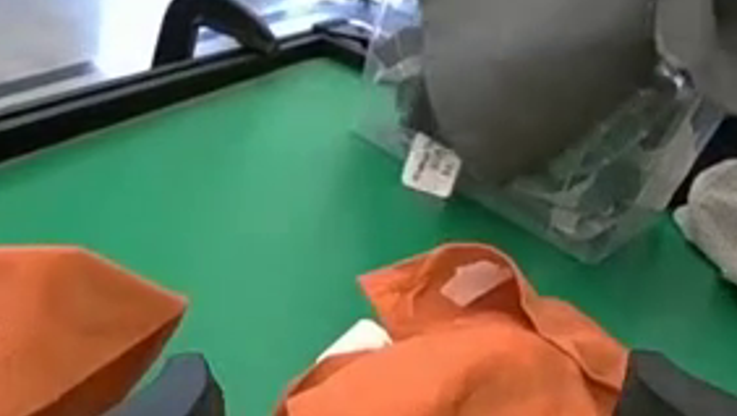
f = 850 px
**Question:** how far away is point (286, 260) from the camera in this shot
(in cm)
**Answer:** 47.9 centimetres

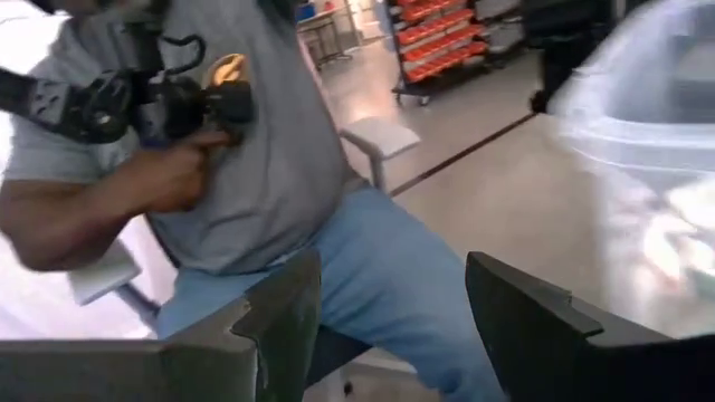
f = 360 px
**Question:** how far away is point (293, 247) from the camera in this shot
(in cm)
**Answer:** 44.3 centimetres

